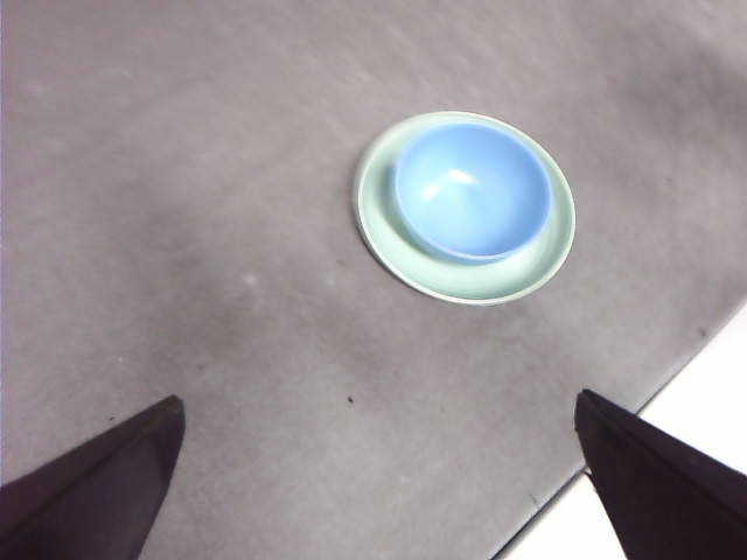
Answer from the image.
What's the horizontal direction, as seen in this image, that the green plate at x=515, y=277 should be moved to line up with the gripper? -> left
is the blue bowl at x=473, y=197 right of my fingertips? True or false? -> true
